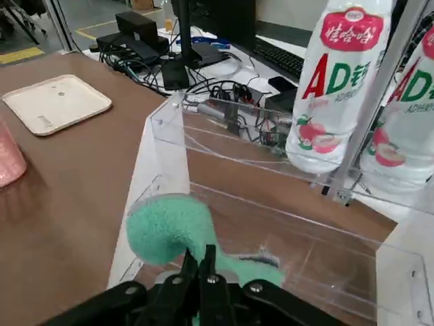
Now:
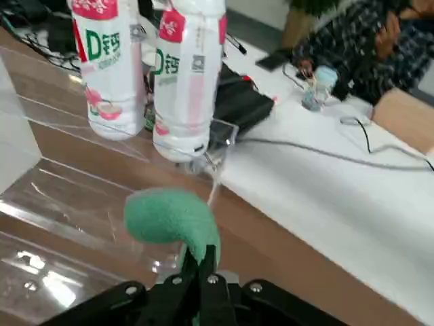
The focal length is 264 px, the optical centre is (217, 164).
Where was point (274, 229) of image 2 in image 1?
out of view
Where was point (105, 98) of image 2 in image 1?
[330, 132]
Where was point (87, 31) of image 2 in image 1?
[337, 64]
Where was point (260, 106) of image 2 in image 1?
hidden
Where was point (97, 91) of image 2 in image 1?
[322, 125]
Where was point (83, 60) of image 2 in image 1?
[315, 95]
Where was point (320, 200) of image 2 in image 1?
out of view
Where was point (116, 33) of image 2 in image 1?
[368, 62]
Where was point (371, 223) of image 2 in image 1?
out of view
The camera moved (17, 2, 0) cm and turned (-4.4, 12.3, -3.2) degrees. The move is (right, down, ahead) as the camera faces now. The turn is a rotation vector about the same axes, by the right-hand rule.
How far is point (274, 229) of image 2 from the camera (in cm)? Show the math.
In image 1: out of view, so can't triangulate
Depth by eye: about 49.7 cm
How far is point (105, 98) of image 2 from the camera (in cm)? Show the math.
In image 1: (330, 132)
Lens distortion: small
With the camera's turn undone = (330, 132) rotated by (4.4, -12.3, 3.2) degrees = (271, 118)
Shift in x = 271 - 105 = 166 px
Pixels from centre = 271 - 217 = 54 px
Depth = (focal length * move right - pixels from centre * move ahead) / shift = (264 * 17 - 54 * 0) / 166 = (4488 - 0) / 166 = 4488 / 166 = 27.0 cm
